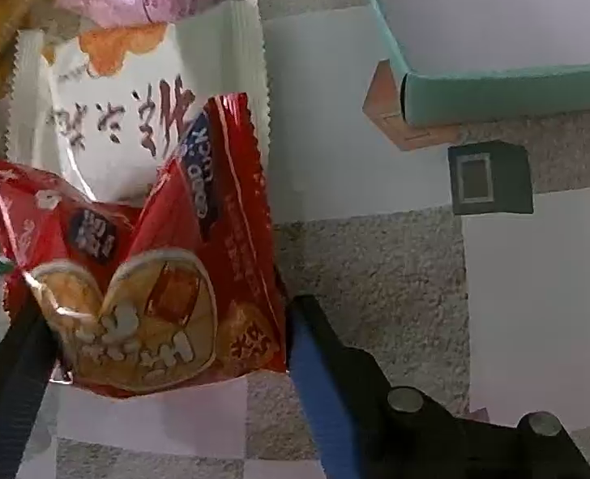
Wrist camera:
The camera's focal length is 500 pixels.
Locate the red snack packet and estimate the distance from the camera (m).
(149,281), 0.094 m
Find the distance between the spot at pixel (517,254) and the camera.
around 0.130 m
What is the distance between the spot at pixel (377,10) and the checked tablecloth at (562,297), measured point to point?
around 0.091 m
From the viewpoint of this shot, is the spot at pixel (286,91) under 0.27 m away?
yes
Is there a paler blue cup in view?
no
